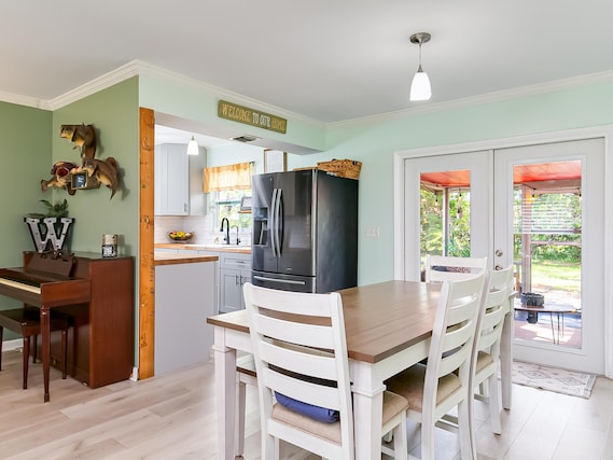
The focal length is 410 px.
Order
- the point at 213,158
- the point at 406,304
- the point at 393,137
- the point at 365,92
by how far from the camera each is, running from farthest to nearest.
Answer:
the point at 213,158 → the point at 393,137 → the point at 365,92 → the point at 406,304

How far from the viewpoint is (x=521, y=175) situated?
11.8 ft

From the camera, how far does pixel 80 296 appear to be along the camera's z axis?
282cm

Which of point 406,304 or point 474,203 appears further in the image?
point 474,203

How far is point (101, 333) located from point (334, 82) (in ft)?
8.61

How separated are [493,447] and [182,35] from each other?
296 centimetres

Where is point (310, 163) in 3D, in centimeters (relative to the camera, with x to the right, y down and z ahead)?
(5, -80, 493)

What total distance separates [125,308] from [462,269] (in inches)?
121

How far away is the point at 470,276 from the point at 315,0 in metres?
1.87

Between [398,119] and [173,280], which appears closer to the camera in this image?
[173,280]

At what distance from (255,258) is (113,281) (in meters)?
1.60

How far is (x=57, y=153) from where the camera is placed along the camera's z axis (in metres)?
3.99

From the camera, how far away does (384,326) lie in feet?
5.35

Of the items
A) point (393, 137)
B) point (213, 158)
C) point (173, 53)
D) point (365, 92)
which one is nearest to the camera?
point (173, 53)

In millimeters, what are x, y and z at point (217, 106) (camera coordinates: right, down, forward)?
(-775, -1074, 3559)

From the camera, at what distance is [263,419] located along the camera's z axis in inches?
62.1

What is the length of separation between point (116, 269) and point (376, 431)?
2350mm

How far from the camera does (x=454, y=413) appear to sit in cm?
255

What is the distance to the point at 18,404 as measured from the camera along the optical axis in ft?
8.62

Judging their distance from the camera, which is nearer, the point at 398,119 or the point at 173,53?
the point at 173,53

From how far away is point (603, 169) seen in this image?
10.5ft

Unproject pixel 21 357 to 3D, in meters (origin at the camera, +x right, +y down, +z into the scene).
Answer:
(-2.51, 1.12, 3.60)

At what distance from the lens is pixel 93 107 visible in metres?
3.49
